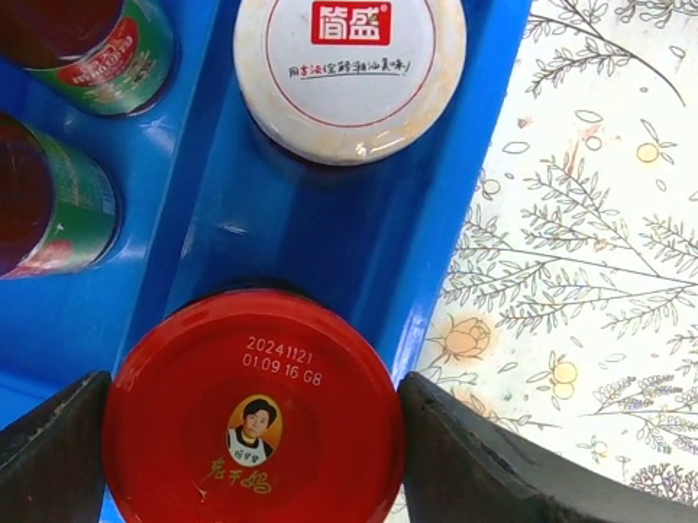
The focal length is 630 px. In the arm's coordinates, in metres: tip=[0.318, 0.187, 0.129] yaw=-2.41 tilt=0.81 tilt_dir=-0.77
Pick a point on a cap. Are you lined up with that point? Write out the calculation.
Cap: pixel (352, 16)
Going straight down, the gripper lands at: (254, 384)
Error right in the picture ≈ 0.024 m
Error up in the picture ≈ 0.093 m
Picture right, in the arm's axes = (cos(yaw), sin(yaw)) = (cos(-2.41), sin(-2.41)) = (-0.744, -0.668)
Picture up, in the arm's axes = (-sin(yaw), cos(yaw)) = (0.668, -0.744)
Move = error right · picture right + error up · picture up = 0.024 · (-0.744, -0.668) + 0.093 · (0.668, -0.744) = (0.044, -0.085) m
Goal = tip + move = (0.318, 0.187) + (0.044, -0.085) = (0.362, 0.102) m
Distance to move = √(0.044² + (-0.085)²) = 0.096 m
Lined up (within 0.02 m)? 0.096 ≥ 0.02, so no
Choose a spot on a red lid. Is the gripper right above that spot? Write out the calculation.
Red lid: pixel (254, 494)
Going straight down, the gripper lands at: (254, 384)
Error right in the picture ≈ 0.001 m
Error up in the picture ≈ -0.021 m
Picture right, in the arm's axes = (cos(yaw), sin(yaw)) = (cos(-2.41), sin(-2.41)) = (-0.744, -0.668)
Picture up, in the arm's axes = (-sin(yaw), cos(yaw)) = (0.668, -0.744)
Move = error right · picture right + error up · picture up = 0.001 · (-0.744, -0.668) + (-0.021) · (0.668, -0.744) = (-0.015, 0.015) m
Goal = tip + move = (0.318, 0.187) + (-0.015, 0.015) = (0.303, 0.202) m
Distance to move = √((-0.015)² + 0.015²) = 0.021 m
Lined up (within 0.02 m)? 0.021 ≥ 0.02, so no
